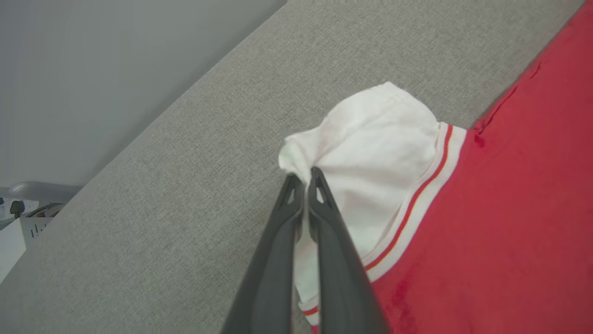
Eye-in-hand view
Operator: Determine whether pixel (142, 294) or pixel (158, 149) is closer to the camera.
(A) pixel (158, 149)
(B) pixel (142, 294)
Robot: B
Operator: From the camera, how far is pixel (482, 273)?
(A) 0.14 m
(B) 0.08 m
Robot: A
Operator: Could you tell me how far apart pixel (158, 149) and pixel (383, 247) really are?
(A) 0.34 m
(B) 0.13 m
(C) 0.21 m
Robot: C
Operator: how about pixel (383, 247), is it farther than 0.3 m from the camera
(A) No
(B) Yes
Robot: A
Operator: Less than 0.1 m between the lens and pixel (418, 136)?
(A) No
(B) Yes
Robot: A
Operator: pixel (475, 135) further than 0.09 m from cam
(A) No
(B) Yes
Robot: B
